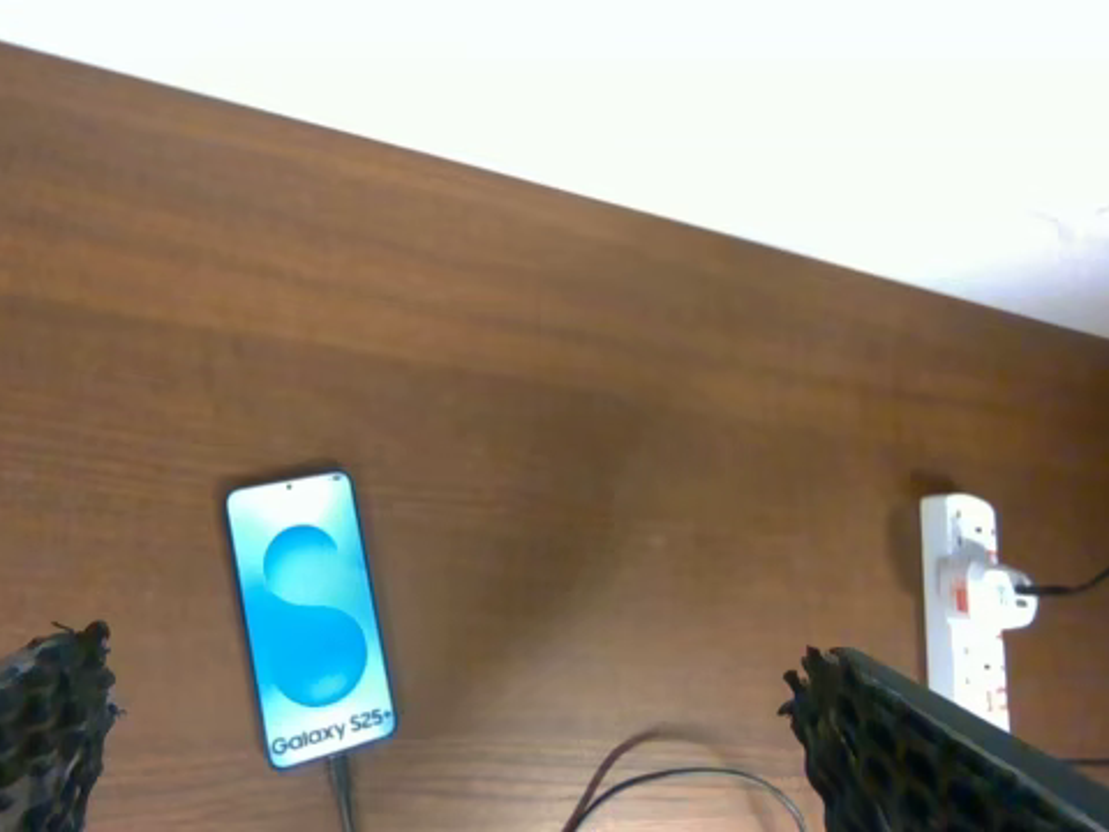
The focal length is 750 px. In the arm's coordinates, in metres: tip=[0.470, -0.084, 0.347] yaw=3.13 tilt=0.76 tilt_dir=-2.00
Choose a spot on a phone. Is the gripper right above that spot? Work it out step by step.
Phone: at (324, 701)
Where the gripper would land: (236, 607)
Error right in the image ~ 0.052 m
Error up in the image ~ -0.051 m
Image right, in the arm's axes = (cos(yaw), sin(yaw)) = (cos(3.13), sin(3.13)) = (-1.000, 0.012)
Image up, in the arm's axes = (-sin(yaw), cos(yaw)) = (-0.012, -1.000)
Move = error right * image right + error up * image up = 0.052 * (-1.000, 0.012) + (-0.051) * (-0.012, -1.000) = (-0.051, 0.052) m
New position = tip + move = (0.470, -0.084) + (-0.051, 0.052) = (0.419, -0.032) m
Distance to move = sqrt((-0.051)**2 + 0.052**2) = 0.073 m
Lined up (within 0.02 m)? 0.073 >= 0.02, so no
